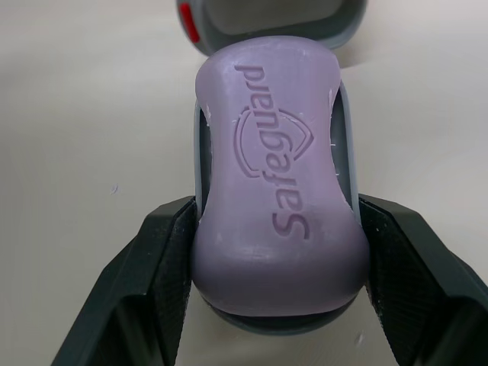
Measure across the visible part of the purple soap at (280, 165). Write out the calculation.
True span ≈ 8.2 cm
Edges: (280, 36), (280, 316)
Span in pixels = 316 - 36 = 280 px
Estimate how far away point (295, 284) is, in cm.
7.1
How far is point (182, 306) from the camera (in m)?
0.078
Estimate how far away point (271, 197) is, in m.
0.076
